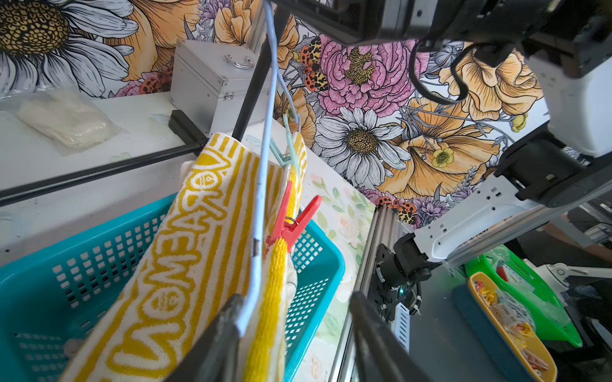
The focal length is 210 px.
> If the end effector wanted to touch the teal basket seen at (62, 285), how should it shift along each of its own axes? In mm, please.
252 left, 105 down and 96 forward
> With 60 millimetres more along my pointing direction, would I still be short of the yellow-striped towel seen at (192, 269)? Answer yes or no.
Yes
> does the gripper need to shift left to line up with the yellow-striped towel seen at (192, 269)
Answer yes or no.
Yes
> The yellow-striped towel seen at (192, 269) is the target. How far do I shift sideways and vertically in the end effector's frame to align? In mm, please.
120 left and 101 down
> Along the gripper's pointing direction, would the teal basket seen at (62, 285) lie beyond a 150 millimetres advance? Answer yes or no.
No
